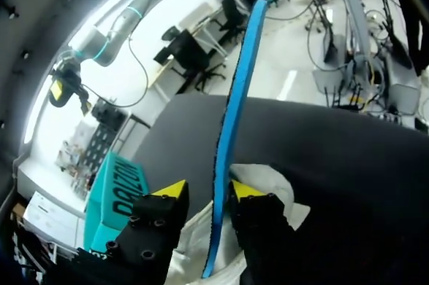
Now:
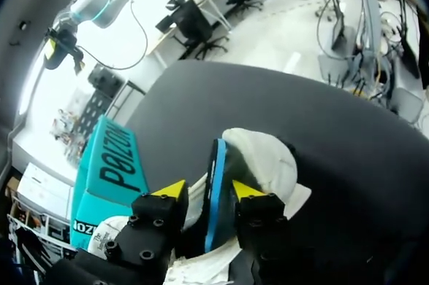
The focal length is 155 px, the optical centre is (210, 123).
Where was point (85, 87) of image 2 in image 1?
[89, 120]
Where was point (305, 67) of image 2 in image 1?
[302, 83]
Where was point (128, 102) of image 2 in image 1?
[133, 135]
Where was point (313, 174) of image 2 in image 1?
[310, 193]
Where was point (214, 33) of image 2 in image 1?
[211, 61]
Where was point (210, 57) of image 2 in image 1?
[209, 85]
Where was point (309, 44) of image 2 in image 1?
[302, 60]
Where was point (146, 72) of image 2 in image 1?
[148, 104]
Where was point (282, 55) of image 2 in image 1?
[279, 75]
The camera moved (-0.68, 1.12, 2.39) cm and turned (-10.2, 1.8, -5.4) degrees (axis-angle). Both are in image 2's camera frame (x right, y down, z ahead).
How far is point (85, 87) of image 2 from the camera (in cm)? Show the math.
Match in image 1: (89, 120)
Lens distortion: too large to triangulate
Estimated depth ≈ 192.5 cm
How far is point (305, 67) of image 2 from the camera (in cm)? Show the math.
Match in image 1: (302, 83)
Lens distortion: too large to triangulate
Estimated depth ≈ 109.5 cm
